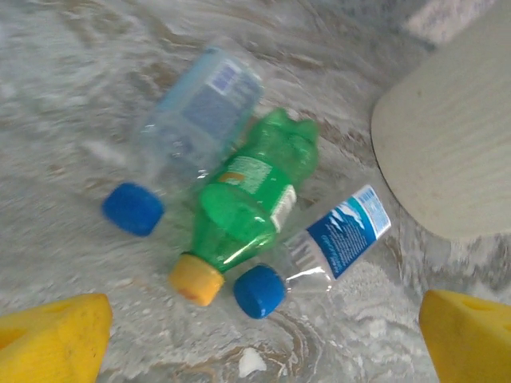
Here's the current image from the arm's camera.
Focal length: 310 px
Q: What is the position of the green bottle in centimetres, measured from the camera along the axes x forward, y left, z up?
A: 19.3, 0.7, -0.6
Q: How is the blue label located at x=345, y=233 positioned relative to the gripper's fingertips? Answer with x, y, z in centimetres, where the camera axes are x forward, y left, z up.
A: 13.6, -6.1, 0.5
